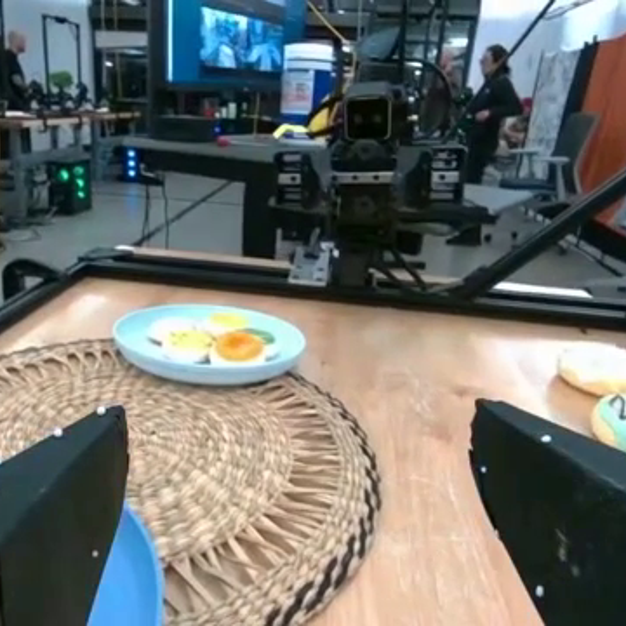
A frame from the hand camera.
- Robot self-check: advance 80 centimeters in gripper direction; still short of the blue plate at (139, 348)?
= No
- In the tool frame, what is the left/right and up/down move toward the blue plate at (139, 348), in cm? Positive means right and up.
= [-10.7, -15.0]
